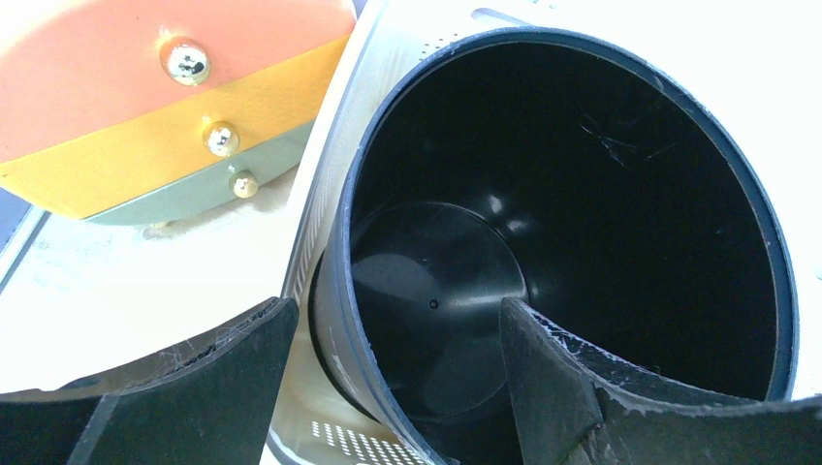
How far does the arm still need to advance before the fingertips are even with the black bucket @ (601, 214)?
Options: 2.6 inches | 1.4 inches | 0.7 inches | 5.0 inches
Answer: 5.0 inches
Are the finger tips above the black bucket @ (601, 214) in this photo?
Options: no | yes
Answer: no
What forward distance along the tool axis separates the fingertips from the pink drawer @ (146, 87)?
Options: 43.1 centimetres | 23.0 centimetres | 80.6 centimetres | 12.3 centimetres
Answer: 12.3 centimetres
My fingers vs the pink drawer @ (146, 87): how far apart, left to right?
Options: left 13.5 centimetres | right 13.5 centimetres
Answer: left 13.5 centimetres
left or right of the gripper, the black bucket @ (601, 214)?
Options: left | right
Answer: right
